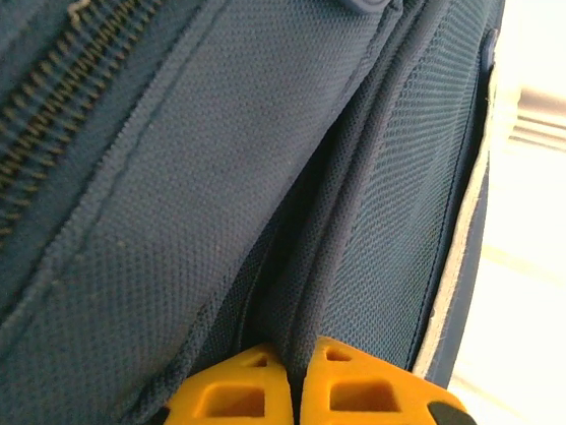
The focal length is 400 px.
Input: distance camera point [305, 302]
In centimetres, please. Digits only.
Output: 7.8
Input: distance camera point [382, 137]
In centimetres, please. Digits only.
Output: 9.1
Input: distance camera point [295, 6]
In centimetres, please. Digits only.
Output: 6.3
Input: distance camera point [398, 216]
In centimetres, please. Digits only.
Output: 11.5
